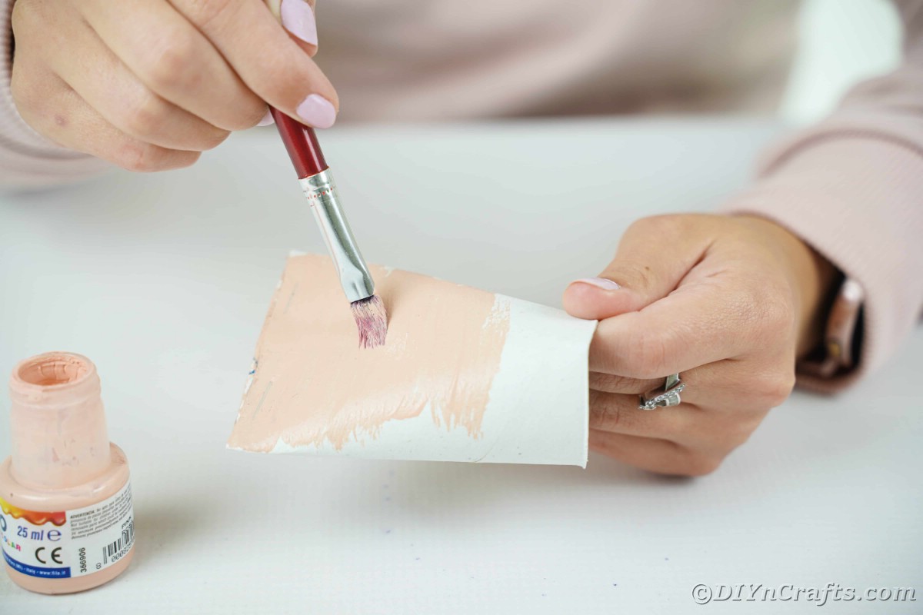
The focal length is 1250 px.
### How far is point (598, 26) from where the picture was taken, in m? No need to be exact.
Approx. 0.56 m

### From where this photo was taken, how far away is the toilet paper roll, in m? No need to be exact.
Approx. 0.33 m

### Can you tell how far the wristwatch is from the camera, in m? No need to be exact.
Approx. 0.42 m

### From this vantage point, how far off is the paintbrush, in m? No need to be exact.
Approx. 0.34 m

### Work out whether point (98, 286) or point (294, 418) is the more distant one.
Point (98, 286)

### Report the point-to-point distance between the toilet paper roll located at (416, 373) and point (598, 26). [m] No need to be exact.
Approx. 0.28 m

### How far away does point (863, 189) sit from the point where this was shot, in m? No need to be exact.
Approx. 0.43 m

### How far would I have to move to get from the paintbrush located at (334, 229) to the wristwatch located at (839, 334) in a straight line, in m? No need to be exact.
Approx. 0.18 m

